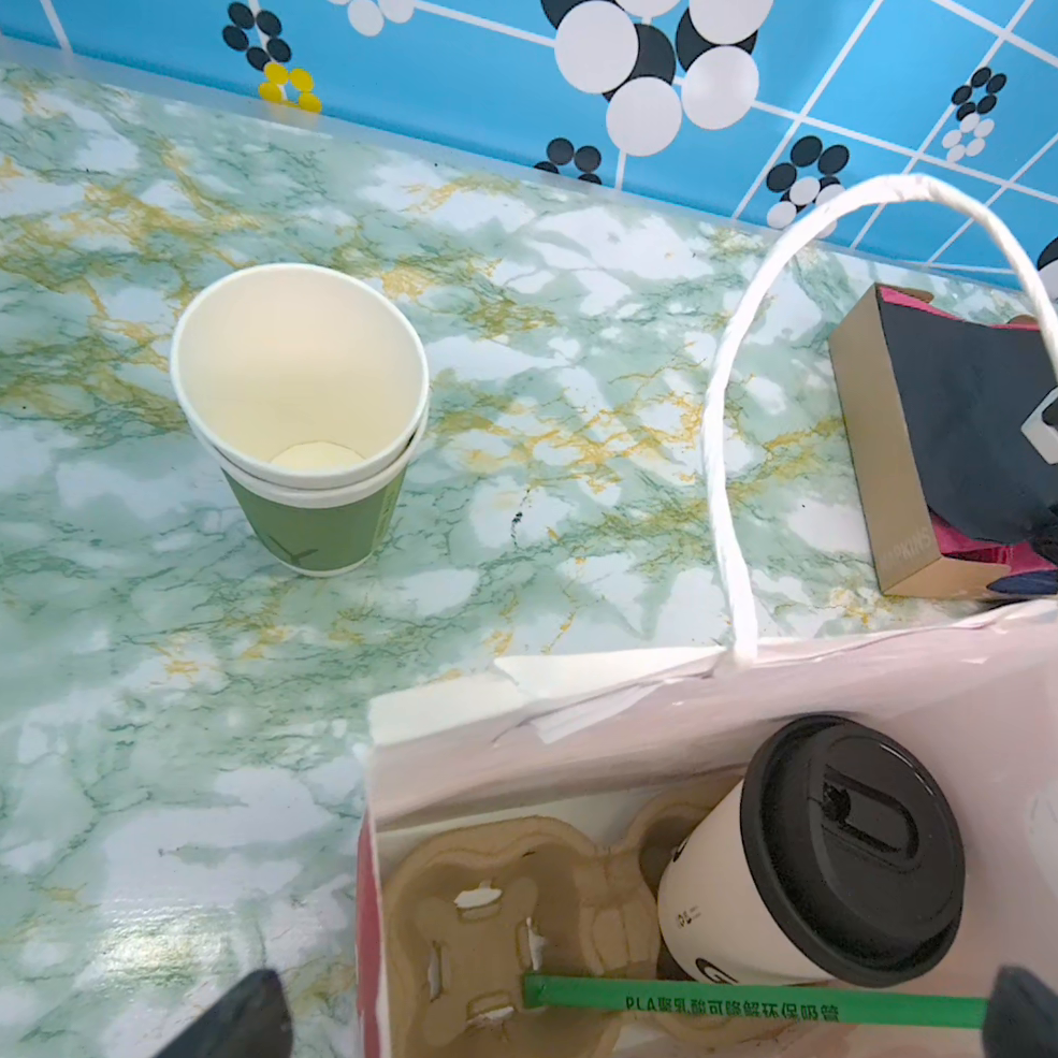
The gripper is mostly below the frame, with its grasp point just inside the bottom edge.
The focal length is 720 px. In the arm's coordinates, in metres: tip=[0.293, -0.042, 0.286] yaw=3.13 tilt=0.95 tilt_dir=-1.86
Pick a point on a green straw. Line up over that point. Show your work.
Green straw: pixel (584, 994)
Spot straight below the gripper: (414, 971)
Error right in the picture ≈ 0.066 m
Error up in the picture ≈ -0.008 m
Picture right, in the arm's axes = (cos(yaw), sin(yaw)) = (cos(3.13), sin(3.13)) = (-1.000, 0.012)
Picture up, in the arm's axes = (-sin(yaw), cos(yaw)) = (-0.012, -1.000)
Move = error right × picture right + error up × picture up = 0.066 × (-1.000, 0.012) + (-0.008) × (-0.012, -1.000) = (-0.066, 0.009) m
Goal = tip + move = (0.293, -0.042) + (-0.066, 0.009) = (0.227, -0.033) m
Distance to move = √((-0.066)² + 0.009²) = 0.067 m
Already lined up (within 0.02 m)? 0.067 ≥ 0.02, so no
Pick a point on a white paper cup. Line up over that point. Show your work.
White paper cup: pixel (299, 353)
Spot straight below the gripper: (414, 971)
Error right in the picture ≈ -0.082 m
Error up in the picture ≈ 0.223 m
Picture right, in the arm's axes = (cos(yaw), sin(yaw)) = (cos(3.13), sin(3.13)) = (-1.000, 0.012)
Picture up, in the arm's axes = (-sin(yaw), cos(yaw)) = (-0.012, -1.000)
Move = error right × picture right + error up × picture up = -0.082 × (-1.000, 0.012) + 0.223 × (-0.012, -1.000) = (0.079, -0.224) m
Goal = tip + move = (0.293, -0.042) + (0.079, -0.224) = (0.372, -0.266) m
Distance to move = √(0.079² + (-0.224)²) = 0.238 m
Already lined up (within 0.02 m)? 0.238 ≥ 0.02, so no
